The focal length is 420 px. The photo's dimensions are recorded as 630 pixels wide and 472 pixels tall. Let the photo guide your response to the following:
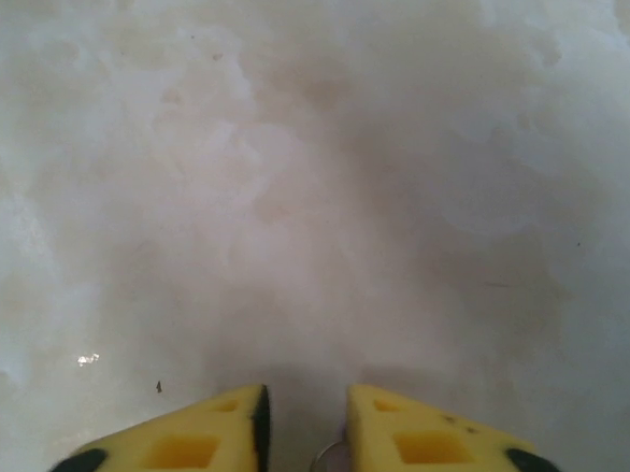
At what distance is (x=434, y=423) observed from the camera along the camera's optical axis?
0.071m

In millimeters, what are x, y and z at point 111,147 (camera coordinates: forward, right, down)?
(113, -55, -24)

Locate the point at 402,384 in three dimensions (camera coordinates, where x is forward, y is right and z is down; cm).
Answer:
(9.8, 2.0, 3.5)

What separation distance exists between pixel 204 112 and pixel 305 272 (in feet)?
0.174

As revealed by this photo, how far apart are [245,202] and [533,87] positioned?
0.284 ft

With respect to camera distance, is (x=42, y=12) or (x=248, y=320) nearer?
(x=248, y=320)

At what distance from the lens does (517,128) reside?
0.382ft

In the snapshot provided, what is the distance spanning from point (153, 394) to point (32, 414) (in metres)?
0.028

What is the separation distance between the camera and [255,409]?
0.076 meters

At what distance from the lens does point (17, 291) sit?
10.2 cm

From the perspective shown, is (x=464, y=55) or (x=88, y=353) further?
(x=464, y=55)

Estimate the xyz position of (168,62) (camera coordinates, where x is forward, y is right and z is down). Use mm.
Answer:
(121, -42, -50)

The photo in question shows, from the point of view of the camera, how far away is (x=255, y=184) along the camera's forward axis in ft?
0.364

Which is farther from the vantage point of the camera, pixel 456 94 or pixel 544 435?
pixel 456 94

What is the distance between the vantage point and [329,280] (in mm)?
104

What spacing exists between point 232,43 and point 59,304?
85mm

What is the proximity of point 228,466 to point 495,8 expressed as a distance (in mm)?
138

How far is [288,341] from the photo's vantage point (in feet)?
0.329

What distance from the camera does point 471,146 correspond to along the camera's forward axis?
11.5 centimetres

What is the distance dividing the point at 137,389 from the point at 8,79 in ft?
0.315

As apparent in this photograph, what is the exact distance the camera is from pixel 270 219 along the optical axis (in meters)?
0.108
